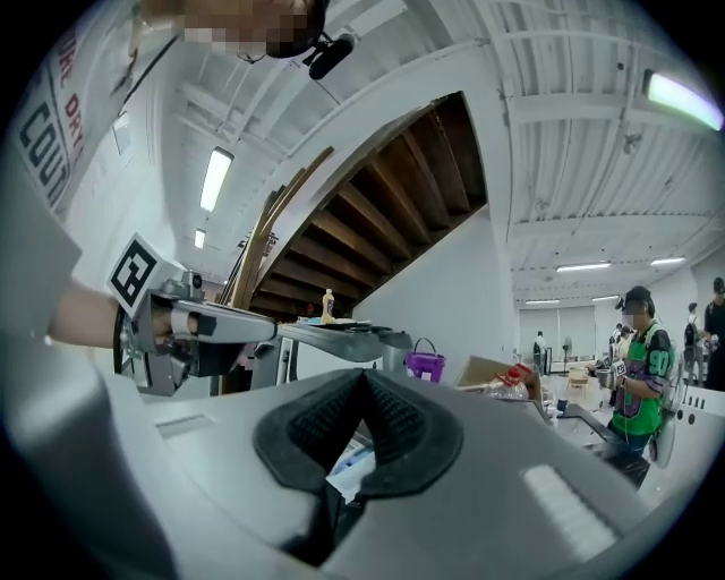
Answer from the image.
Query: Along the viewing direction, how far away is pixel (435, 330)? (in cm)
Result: 165.7 centimetres or so.
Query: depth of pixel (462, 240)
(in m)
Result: It's roughly 1.695 metres from the lens.
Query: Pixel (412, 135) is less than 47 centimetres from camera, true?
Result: No
